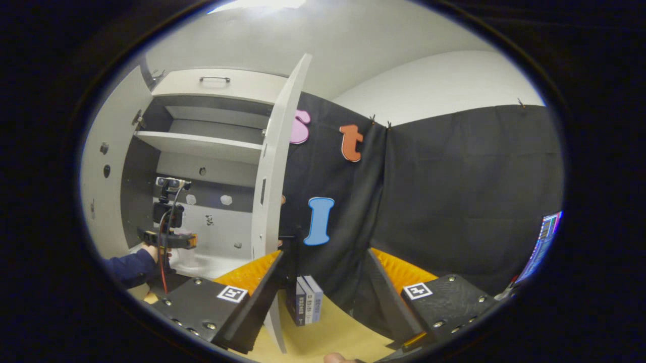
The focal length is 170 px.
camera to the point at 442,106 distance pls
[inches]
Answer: It's roughly 28.5 inches from the lens.
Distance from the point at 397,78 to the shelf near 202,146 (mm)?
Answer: ~1585 millimeters
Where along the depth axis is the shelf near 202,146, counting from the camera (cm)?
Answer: About 37.8 centimeters from the camera.
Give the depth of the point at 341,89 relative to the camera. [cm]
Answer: Close to 160.2 centimeters.
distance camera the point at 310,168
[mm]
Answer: The camera is 808 millimeters from the point at 310,168.
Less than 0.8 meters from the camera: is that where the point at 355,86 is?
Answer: No.
